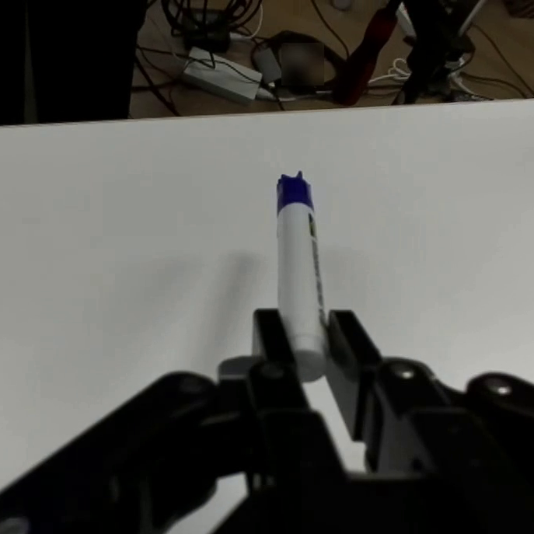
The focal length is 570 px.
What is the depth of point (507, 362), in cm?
30.7
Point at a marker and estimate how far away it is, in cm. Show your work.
Location: (300, 286)
Opposite edges: (278, 279), (319, 275)
Size in pixels = sqrt((319 - 278)^2 + (279 - 275)^2) = 41 px
Actual size: about 1.4 cm
Distance from the camera = focal length * actual size / size in pixels = 570 * 1.4 / 41 = 19.5 cm
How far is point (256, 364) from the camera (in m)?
0.129
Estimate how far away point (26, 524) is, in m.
0.084
